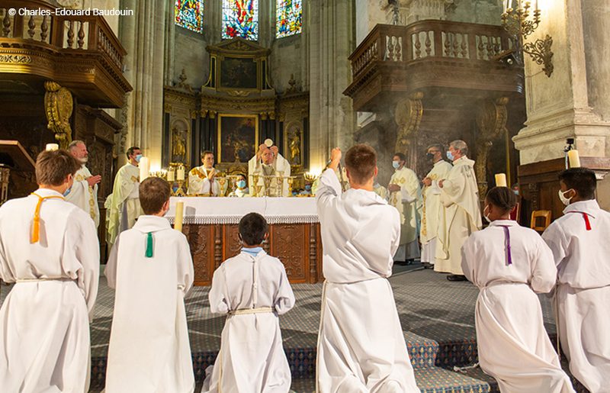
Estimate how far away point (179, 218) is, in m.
3.020
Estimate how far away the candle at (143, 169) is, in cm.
435.2
